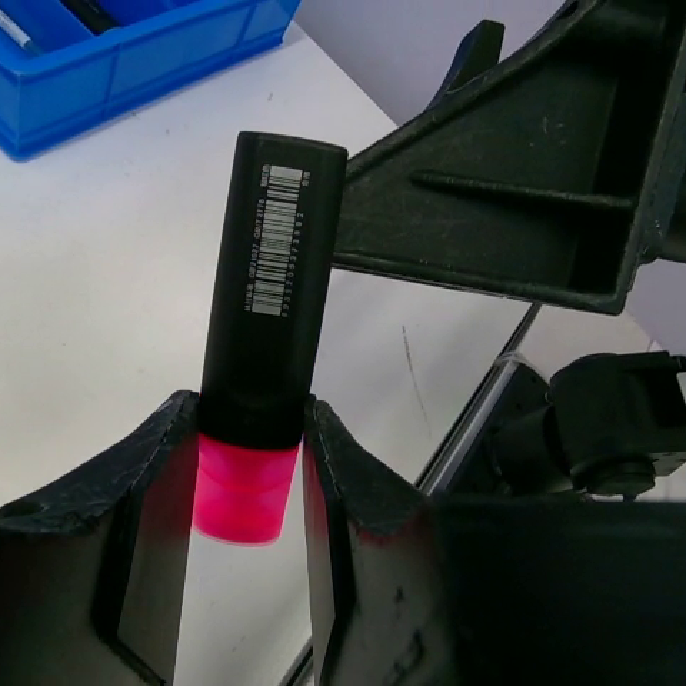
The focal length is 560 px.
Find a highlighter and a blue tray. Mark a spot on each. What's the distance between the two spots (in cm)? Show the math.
Highlighter: pixel (287, 179), depth ≈ 12.7 cm
Blue tray: pixel (33, 100), depth ≈ 36.2 cm
Difference across the image ≈ 20.1 cm
Depth difference = 36.2 - 12.7 = 23.5 cm
Distance = sqrt(difference across the image^2 + depth difference^2) = sqrt(20.1^2 + 23.5^2) = 30.9 cm
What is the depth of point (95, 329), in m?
0.370
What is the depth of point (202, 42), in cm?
46.9
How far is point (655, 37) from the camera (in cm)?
12.1
